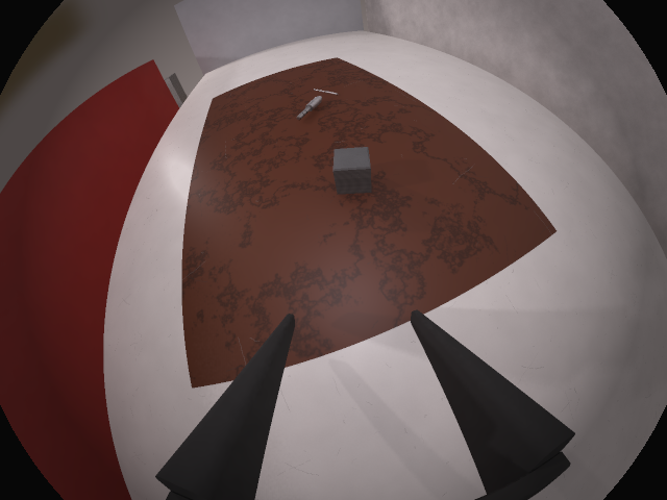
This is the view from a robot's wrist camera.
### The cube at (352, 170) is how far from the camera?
159mm

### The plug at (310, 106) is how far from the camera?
264mm

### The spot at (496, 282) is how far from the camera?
128mm

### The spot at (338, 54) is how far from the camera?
451mm

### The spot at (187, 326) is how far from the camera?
144mm

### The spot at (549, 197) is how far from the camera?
154mm

